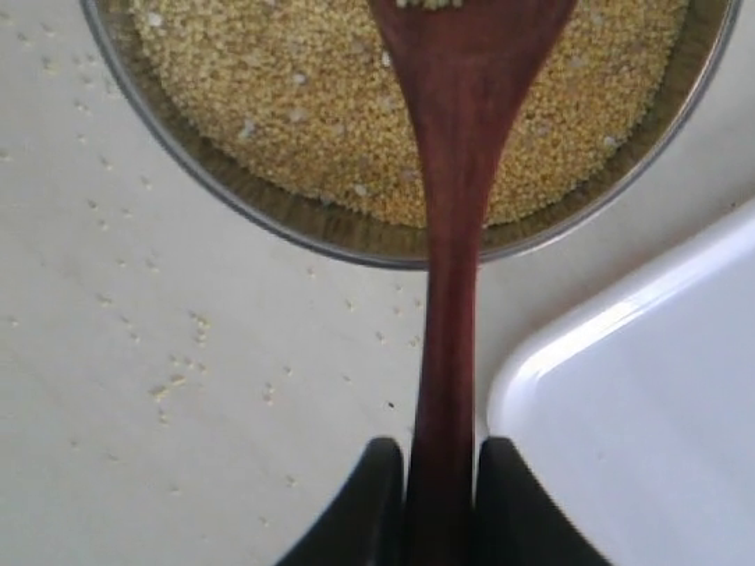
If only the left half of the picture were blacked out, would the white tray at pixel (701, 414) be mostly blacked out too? no
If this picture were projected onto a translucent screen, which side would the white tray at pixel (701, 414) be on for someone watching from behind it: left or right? left
